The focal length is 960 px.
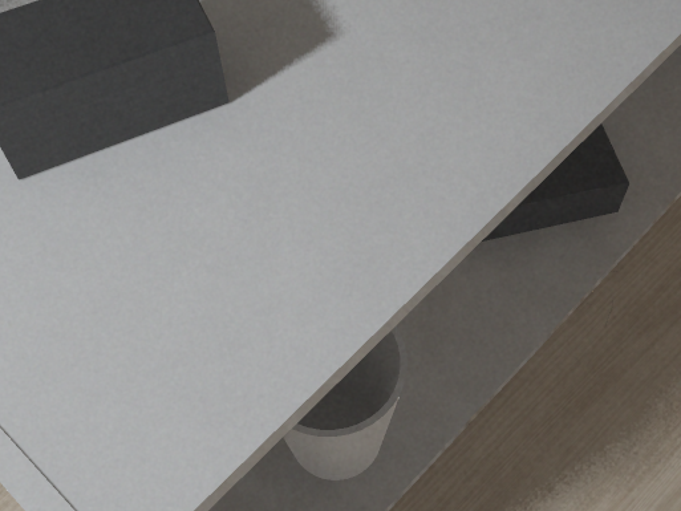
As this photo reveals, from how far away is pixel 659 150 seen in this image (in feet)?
1.914

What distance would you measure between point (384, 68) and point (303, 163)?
1.92 inches

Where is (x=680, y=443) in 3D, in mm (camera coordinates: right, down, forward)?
(176, 98, 503)

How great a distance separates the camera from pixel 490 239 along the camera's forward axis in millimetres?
554

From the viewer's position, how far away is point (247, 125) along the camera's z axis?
0.327 metres

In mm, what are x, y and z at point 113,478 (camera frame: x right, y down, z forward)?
(-63, 62, 267)

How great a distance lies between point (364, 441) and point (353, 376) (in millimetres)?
65

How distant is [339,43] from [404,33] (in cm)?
2.4

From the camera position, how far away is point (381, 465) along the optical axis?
1.613 ft

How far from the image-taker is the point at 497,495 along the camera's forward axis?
0.492 meters

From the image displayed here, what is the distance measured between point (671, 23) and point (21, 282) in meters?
0.240

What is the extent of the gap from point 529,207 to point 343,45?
0.221m

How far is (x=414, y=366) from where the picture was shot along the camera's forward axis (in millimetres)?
518

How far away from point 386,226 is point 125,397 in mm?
96

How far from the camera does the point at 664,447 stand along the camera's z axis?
1.648ft

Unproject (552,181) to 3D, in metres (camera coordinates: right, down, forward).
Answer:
(0.118, -0.041, 0.537)

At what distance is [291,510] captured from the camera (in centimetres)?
48.1

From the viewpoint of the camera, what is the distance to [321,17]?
0.350 m
